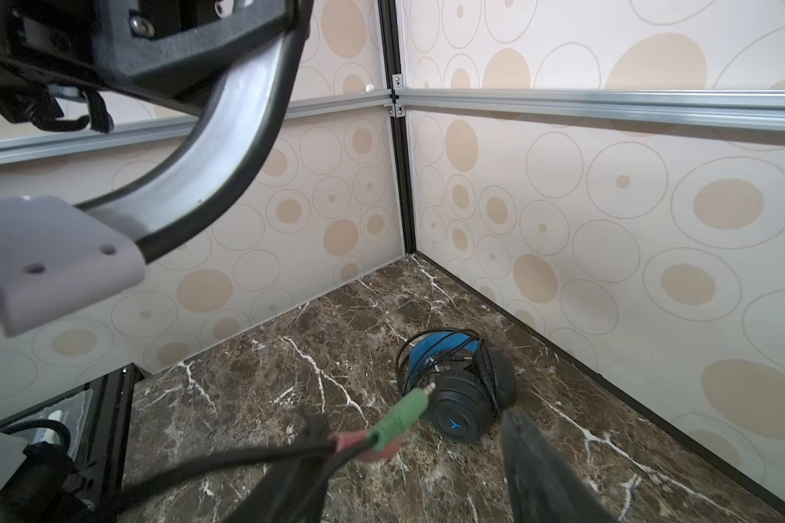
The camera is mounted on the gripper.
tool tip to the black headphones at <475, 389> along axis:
23.8 centimetres
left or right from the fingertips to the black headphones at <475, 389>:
right
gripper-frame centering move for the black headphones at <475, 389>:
8.7 centimetres right and 26.4 centimetres down
